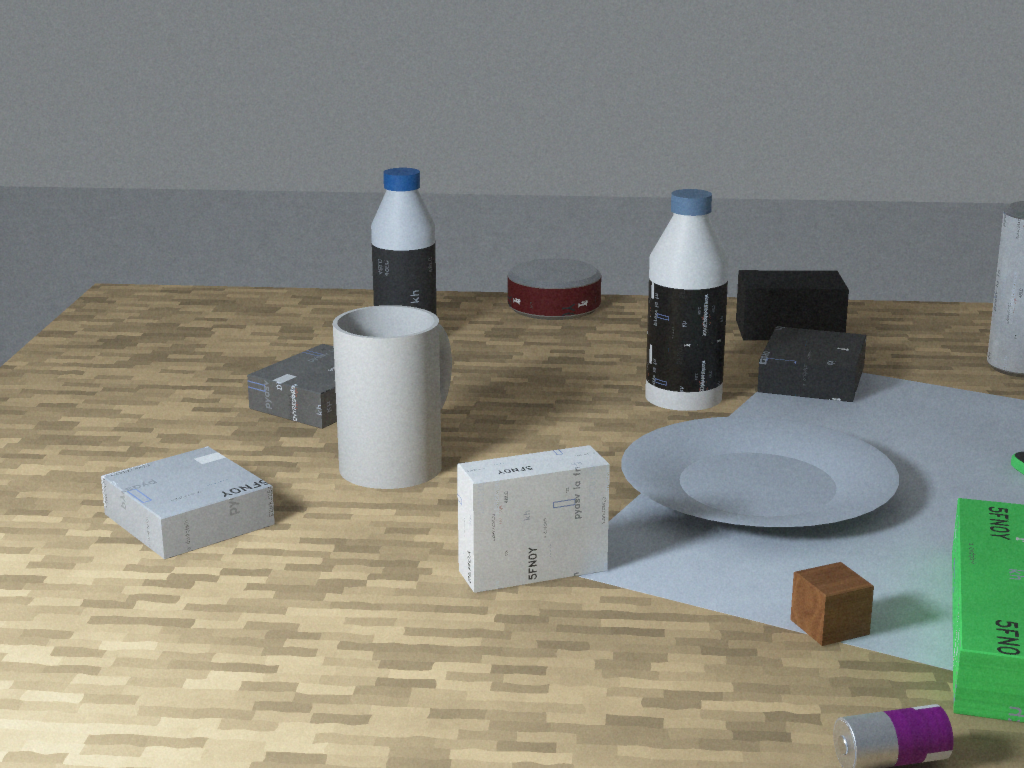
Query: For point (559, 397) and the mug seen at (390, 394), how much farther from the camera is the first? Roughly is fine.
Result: Around 18 centimetres.
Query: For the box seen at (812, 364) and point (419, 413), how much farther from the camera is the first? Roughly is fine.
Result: Around 16 centimetres.
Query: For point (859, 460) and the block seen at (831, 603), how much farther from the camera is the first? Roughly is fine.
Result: Around 22 centimetres.
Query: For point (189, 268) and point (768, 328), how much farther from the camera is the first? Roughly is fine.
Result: Around 344 centimetres.
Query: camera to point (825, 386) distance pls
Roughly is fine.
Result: Around 119 centimetres.
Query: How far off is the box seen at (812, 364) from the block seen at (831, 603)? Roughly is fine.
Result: Around 38 centimetres.
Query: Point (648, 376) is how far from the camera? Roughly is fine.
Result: Around 119 centimetres.
